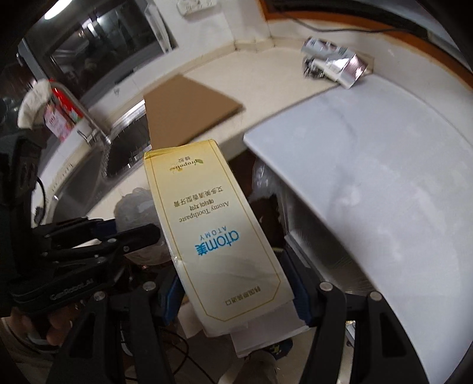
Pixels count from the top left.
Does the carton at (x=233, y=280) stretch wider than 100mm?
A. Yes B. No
B
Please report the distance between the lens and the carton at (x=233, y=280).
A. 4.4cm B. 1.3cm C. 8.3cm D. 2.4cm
C
